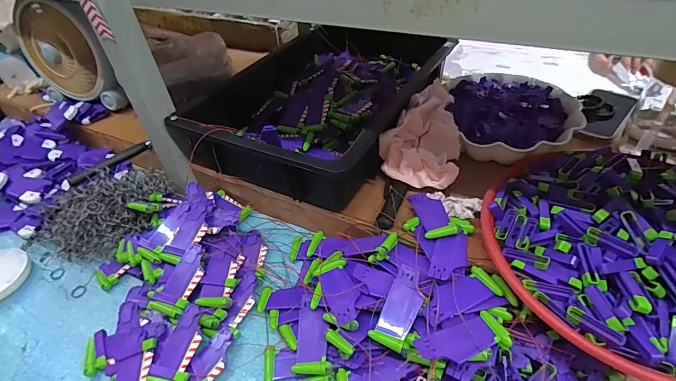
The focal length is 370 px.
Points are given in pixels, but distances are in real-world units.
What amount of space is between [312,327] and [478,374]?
0.179m

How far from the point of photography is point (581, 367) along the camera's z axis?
14.37 inches

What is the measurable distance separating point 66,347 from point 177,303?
0.508 feet

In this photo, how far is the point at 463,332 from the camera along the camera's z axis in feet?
1.186

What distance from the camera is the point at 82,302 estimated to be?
1.667 feet

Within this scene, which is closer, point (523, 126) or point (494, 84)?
point (523, 126)

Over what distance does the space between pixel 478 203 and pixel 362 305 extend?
0.195 m

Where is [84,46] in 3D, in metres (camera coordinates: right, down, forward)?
(-0.488, -0.277, 0.709)

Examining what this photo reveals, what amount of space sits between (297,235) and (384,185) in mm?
147

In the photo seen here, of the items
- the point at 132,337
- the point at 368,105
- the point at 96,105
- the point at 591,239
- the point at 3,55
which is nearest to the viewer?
the point at 591,239

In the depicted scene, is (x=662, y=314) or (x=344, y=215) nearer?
(x=662, y=314)

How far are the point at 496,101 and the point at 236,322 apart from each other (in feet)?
1.568

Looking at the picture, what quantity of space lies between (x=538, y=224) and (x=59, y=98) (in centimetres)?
95.1

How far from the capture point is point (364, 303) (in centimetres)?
41.4

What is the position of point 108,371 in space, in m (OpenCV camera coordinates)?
(-0.262, 0.206, 0.422)

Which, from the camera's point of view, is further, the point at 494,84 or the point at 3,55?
the point at 3,55

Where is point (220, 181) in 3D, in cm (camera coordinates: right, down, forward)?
(-19.0, -1.5, 59.9)

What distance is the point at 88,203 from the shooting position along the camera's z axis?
558 mm

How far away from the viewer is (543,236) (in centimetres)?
41.6

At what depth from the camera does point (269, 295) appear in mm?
476

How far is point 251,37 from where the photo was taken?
0.995 meters

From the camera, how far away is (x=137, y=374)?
1.346ft

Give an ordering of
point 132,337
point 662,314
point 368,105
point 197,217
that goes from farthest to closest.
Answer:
point 368,105 > point 197,217 > point 132,337 > point 662,314
